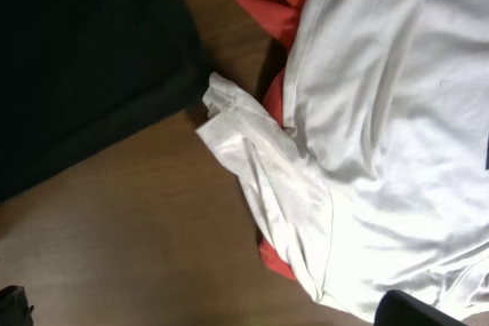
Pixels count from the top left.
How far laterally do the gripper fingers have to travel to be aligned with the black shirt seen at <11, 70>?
Left by 6.0 inches.

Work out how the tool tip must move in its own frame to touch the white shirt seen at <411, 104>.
Right by 5.8 inches, then up by 0.2 inches, then forward by 7.4 inches.

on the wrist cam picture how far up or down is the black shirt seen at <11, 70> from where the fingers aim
Up by 0.9 inches.

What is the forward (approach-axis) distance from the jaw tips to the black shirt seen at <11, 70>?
8.9 inches.

